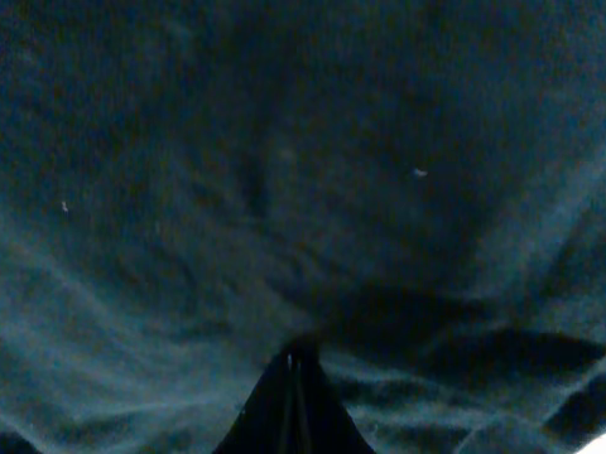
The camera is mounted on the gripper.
Prompt: Can you tell if the surface at (66, 151) is more than 4cm away from the camera?
Options: Yes | No
Response: Yes

Prompt: Can you tell if the surface at (73, 93) is more than 20cm away from the camera?
Options: Yes | No
Response: No

Prompt: Can you tell if the surface at (174, 249) is more than 16cm away from the camera?
Options: No | Yes
Response: No

Prompt: Can you tell if the surface at (82, 315) is more than 30cm away from the camera?
Options: No | Yes
Response: No

Prompt: Can you tell if the surface at (138, 286) is more than 6.2cm away from the camera?
Options: No | Yes
Response: Yes

Prompt: Can you tell if the surface at (33, 102) is more than 5cm away from the camera?
Options: No | Yes
Response: Yes

